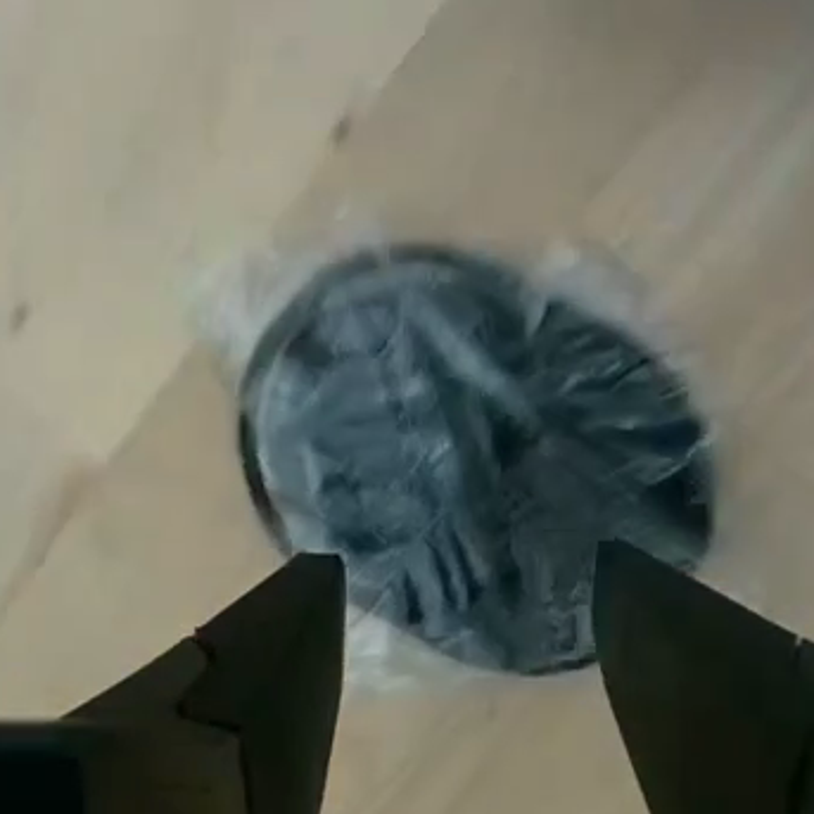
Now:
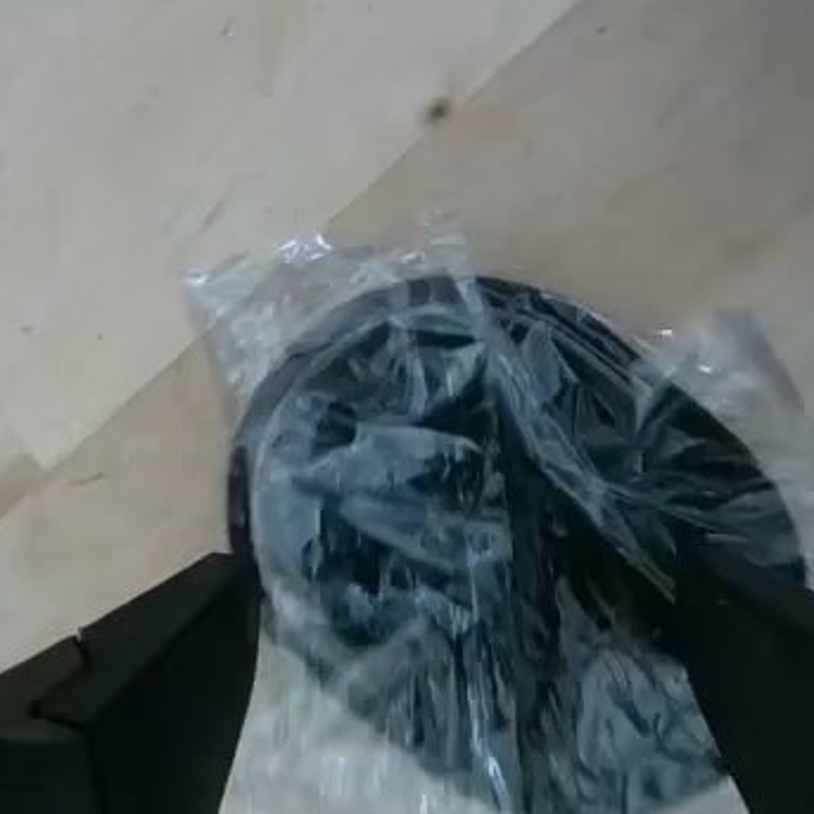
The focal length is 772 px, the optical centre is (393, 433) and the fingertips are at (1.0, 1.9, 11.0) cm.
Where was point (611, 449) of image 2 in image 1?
[520, 357]
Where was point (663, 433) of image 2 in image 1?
[556, 335]
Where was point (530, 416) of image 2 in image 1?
[450, 346]
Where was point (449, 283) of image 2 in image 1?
[371, 259]
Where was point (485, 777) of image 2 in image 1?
[470, 639]
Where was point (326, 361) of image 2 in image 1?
[292, 334]
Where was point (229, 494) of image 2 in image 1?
[241, 453]
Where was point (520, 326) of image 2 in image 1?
[429, 280]
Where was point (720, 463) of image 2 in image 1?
[606, 350]
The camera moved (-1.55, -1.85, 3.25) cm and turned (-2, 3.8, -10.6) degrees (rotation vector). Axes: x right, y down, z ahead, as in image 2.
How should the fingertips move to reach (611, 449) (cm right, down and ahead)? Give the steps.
Match in image 1: (520, 357)
Lens distortion: small
Corrected for the turn = (520, 357) rotated by (2, -3.8, 10.6) degrees = (483, 351)
Parallax in x = 483 - 611 = -128 px
Pixels from centre = 483 - 393 = 90 px
Depth = (focal length * move right - pixels from centre * move ahead) / parallax = (772 * (-1.55) - 90 * 3.25) / (-128) = (-1196.6 - 292.5) / (-128) = -1489.1 / (-128) = 11.6 cm
Right of the camera = (x - centre x) * depth / focal length = (611 - 393) * 11.6 / 772 = 3.3 cm
Down from the camera = (y - centre y) * depth / focal length = (449 - 433) * 11.6 / 772 = 0.2 cm
From the fingertips = (right, down, depth) - fingertips = (3.3, 0.2, 11.6) - (1.0, 1.9, 11.0) = (2.3, -1.7, 0.6) cm
Would the fingertips close on that exact spot? maybe
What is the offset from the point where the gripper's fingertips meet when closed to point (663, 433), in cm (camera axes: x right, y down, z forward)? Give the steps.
Match in image 1: (556, 335)
Lens distortion: small
Corrected for the turn = (556, 335) rotated by (2, -3.8, 10.6) degrees = (522, 336)
Parallax in x = 522 - 663 = -141 px
Pixels from centre = 522 - 393 = 129 px
Depth = (focal length * move right - pixels from centre * move ahead) / parallax = (772 * (-1.55) - 129 * 3.25) / (-141) = (-1196.6 - 419.25) / (-141) = -1615.85 / (-141) = 11.5 cm
Right of the camera = (x - centre x) * depth / focal length = (663 - 393) * 11.5 / 772 = 4.0 cm
Down from the camera = (y - centre y) * depth / focal length = (433 - 433) * 11.5 / 772 = 0.0 cm
From the fingertips = (right, down, depth) - fingertips = (4.0, 0.0, 11.5) - (1.0, 1.9, 11.0) = (3.0, -1.9, 0.5) cm
Would the fingertips close on that exact spot? maybe
